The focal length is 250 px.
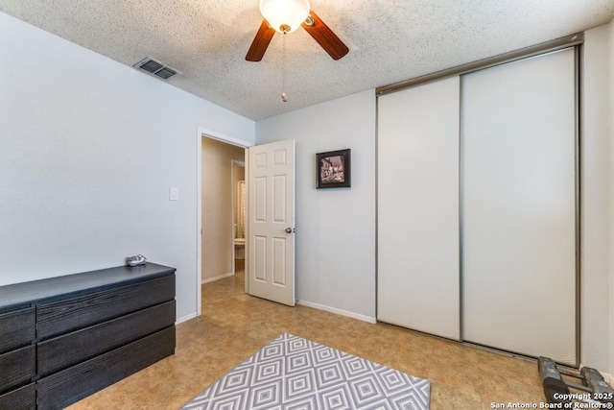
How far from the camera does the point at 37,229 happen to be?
1794 mm

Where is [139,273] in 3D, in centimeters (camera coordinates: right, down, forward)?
(-133, 54, 201)

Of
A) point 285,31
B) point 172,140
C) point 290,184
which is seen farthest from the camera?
point 290,184

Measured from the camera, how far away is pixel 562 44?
6.18 ft

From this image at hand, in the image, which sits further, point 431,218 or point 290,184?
point 290,184

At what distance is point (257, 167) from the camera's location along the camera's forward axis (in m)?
3.47

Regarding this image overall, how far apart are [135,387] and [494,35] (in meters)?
3.59

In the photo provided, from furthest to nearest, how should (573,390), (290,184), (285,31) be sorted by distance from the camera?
(290,184), (573,390), (285,31)

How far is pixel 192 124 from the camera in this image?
2836mm

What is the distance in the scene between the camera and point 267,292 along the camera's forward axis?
11.0 feet

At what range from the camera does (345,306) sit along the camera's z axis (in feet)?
9.57

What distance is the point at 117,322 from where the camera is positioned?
5.87 feet

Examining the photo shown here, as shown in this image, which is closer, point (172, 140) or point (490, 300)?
point (490, 300)

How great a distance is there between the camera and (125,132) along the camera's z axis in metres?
2.26

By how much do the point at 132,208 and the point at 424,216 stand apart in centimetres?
275

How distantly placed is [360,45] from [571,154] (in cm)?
180

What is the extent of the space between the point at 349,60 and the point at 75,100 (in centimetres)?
225

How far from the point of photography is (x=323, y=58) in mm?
2152

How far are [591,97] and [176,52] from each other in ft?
10.4

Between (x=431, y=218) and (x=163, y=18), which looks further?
(x=431, y=218)

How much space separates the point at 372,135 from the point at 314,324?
6.96ft

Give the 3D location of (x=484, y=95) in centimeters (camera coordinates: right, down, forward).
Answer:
(156, -96, 221)

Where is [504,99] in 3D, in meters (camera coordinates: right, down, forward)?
(1.66, -0.89, 2.12)
